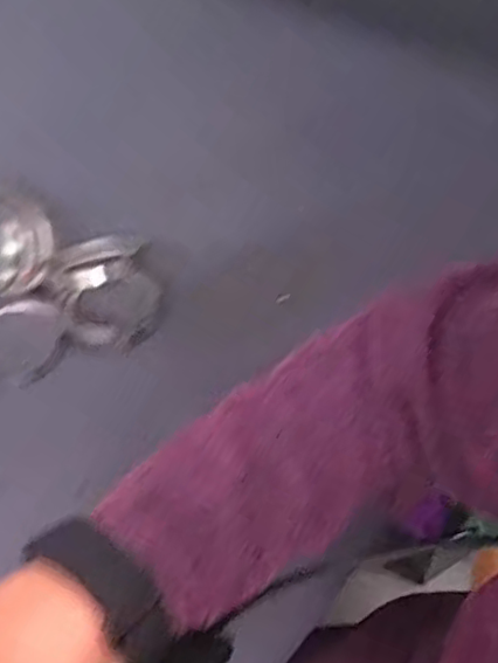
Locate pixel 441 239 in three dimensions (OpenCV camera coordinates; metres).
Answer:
(0.243, -0.113, 0.963)

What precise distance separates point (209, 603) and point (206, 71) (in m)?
0.786

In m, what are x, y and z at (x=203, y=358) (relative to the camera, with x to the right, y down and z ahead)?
(-0.031, 0.020, 0.535)

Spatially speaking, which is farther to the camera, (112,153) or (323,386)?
(112,153)

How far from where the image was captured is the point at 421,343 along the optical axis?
31.1cm

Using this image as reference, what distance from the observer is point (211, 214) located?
43.89 inches

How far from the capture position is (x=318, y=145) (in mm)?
932

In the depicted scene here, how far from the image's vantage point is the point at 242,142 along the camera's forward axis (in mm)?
986

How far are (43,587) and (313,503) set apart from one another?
0.345ft

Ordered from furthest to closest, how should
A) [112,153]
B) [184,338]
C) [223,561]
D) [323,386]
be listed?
[112,153] > [184,338] > [323,386] > [223,561]

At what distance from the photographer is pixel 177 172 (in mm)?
1083

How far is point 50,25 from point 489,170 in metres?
0.577

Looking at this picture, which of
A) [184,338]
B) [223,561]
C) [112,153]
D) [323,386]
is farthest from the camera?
[112,153]

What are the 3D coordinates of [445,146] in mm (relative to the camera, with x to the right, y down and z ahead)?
(208, -190, 818)

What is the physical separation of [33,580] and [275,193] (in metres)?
0.830

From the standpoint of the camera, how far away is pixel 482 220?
900 millimetres

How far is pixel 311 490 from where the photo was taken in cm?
29.0

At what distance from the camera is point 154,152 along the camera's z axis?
1.080m

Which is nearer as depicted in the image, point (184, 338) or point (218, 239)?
point (184, 338)

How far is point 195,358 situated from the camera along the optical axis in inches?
21.04

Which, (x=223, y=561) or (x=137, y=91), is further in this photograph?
(x=137, y=91)

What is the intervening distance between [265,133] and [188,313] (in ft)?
1.591

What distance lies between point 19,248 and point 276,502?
1.173ft
